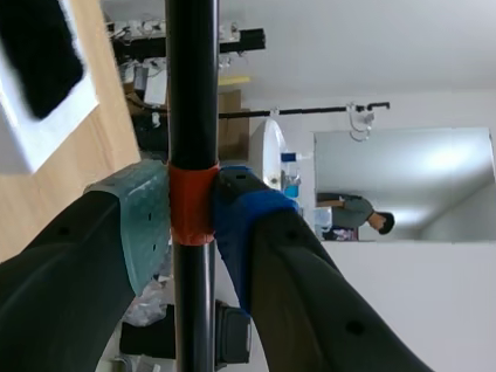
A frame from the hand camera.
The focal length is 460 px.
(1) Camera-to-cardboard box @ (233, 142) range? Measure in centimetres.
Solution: about 246.7 centimeters
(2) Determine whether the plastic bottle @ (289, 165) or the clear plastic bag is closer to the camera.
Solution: the clear plastic bag
